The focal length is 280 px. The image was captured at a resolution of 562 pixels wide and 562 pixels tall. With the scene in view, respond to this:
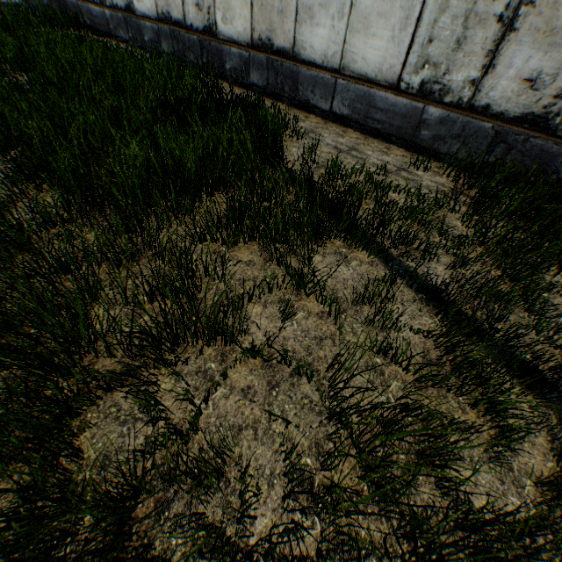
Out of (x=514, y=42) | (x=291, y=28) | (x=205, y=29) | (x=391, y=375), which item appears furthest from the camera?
(x=205, y=29)

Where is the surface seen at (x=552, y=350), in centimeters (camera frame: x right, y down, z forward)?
(256, 66, 264)

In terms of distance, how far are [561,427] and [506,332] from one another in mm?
770

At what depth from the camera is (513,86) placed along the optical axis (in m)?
4.05

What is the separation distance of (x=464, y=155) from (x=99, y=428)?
5.68 meters

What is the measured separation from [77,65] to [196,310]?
709 centimetres

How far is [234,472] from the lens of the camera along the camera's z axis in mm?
1844

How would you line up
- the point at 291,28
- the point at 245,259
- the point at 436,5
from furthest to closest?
the point at 291,28, the point at 436,5, the point at 245,259

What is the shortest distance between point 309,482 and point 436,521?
0.81 m

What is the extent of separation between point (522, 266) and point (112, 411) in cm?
416

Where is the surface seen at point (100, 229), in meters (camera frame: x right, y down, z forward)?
(-2.13, -0.61, 3.31)

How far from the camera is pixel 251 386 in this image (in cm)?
222

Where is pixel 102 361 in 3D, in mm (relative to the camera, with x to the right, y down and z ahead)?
(-1446, 650, 2273)

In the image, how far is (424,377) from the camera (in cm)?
205

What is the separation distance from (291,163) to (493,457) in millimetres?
4445

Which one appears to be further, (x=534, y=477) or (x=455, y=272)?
(x=455, y=272)

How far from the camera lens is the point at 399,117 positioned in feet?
17.0

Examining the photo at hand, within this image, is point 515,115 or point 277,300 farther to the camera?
point 515,115

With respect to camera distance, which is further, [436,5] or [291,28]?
[291,28]

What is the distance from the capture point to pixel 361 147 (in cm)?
539

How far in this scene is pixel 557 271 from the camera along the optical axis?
10.7ft

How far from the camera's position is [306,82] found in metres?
5.98

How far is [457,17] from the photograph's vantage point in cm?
405
